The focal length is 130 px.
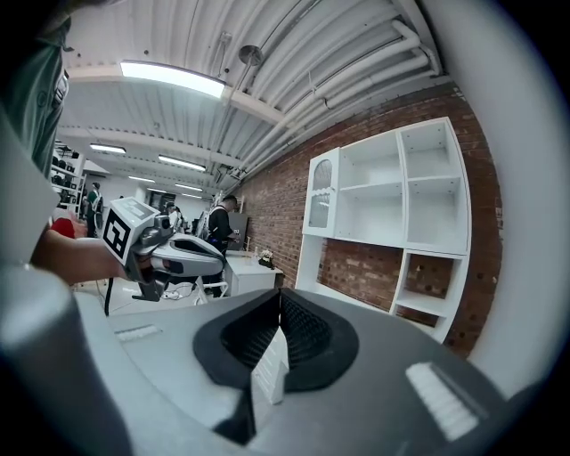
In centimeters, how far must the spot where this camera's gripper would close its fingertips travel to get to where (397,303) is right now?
74.1

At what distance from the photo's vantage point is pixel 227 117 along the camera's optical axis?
1.824 m

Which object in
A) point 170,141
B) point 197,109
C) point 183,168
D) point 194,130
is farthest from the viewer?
point 183,168

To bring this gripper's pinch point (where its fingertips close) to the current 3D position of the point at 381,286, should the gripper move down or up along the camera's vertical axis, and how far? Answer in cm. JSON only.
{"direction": "down", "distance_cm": 40.5}

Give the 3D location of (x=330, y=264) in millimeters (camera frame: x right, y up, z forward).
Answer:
(459, -389, 1180)

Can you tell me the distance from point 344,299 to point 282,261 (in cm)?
101.8

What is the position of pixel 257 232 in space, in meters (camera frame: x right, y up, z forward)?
(-0.460, -0.210, 2.612)

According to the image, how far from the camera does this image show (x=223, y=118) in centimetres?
180.9

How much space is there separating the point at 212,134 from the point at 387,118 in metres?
2.899

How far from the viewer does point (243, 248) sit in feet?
9.874

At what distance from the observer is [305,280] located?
3.682 feet

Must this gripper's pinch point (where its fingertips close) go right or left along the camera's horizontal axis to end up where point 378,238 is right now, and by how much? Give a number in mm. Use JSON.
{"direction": "right", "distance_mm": 674}

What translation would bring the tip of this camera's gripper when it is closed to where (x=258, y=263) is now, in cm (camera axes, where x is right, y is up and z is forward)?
(-32.3, -54.7, 180.5)

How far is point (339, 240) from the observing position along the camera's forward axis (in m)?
1.143

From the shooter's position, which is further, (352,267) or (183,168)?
(183,168)

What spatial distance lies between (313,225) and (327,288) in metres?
0.571

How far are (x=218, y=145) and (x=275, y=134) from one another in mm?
1823

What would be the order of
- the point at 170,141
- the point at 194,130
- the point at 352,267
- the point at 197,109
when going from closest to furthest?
the point at 352,267 → the point at 197,109 → the point at 194,130 → the point at 170,141

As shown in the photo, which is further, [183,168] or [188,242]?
[183,168]

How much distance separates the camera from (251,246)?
9.054ft

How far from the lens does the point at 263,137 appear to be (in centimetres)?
233.0

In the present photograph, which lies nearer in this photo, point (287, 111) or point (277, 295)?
point (277, 295)

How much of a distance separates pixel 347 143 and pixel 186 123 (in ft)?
9.185

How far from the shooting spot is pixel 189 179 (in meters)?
3.816

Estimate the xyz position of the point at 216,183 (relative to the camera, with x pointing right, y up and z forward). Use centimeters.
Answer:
(-215.6, 128.2, 419.1)

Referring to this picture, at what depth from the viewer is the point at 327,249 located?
124.0 cm

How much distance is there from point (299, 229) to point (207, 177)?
3.768 metres
